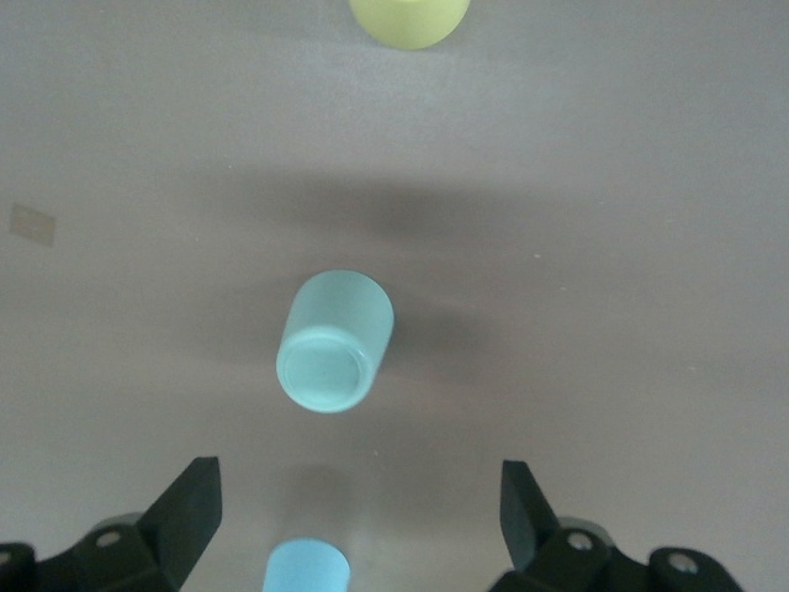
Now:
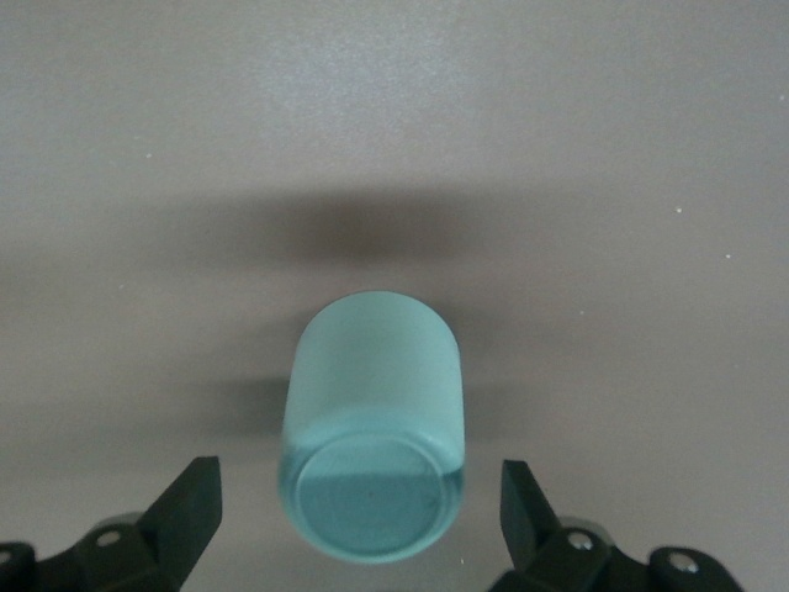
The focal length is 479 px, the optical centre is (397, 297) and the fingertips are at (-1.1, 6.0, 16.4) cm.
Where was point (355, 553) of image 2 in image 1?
[309, 403]
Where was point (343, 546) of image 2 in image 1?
[303, 398]
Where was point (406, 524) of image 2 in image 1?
[339, 391]
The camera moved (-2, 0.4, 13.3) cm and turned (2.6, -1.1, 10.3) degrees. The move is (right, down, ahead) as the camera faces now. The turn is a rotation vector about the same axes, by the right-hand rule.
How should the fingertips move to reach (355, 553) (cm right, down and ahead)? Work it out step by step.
In image 1: (309, 403)
Lens distortion: small
With the camera's turn undone = (309, 403) rotated by (-2.6, 1.1, -10.3) degrees = (340, 439)
Shift in y = 439 - 553 = -114 px
Pixels from centre = 439 - 297 = 142 px
Depth = (focal length * move down - pixels from centre * move ahead) / shift = (479 * 0.4 - 142 * 13.3) / (-114) = (191.6 - 1888.6) / (-114) = -1697 / (-114) = 14.9 cm
Right of the camera = (x - centre x) * depth / focal length = (355 - 397) * 14.9 / 479 = -1.3 cm
Down from the camera = (y - centre y) * depth / focal length = (553 - 297) * 14.9 / 479 = 8.0 cm
Offset = (right, down, depth) - fingertips = (-1.3, 8.0, 14.9) - (-1.1, 6.0, 16.4) = (-0.2, 2.0, -1.5) cm
Is that point where the fingertips would close? no
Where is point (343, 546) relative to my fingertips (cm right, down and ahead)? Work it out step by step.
In image 1: (303, 398)
Lens distortion: small
With the camera's turn undone = (303, 398) rotated by (-2.6, 1.1, -10.3) degrees = (333, 435)
Shift in y = 435 - 546 = -111 px
Pixels from centre = 435 - 297 = 138 px
Depth = (focal length * move down - pixels from centre * move ahead) / shift = (479 * 0.4 - 138 * 13.3) / (-111) = (191.6 - 1835.4) / (-111) = -1643.8 / (-111) = 14.8 cm
Right of the camera = (x - centre x) * depth / focal length = (343 - 397) * 14.8 / 479 = -1.7 cm
Down from the camera = (y - centre y) * depth / focal length = (546 - 297) * 14.8 / 479 = 7.7 cm
Offset = (right, down, depth) - fingertips = (-1.7, 7.7, 14.8) - (-1.1, 6.0, 16.4) = (-0.6, 1.7, -1.6) cm
Is that point where the fingertips would close? maybe
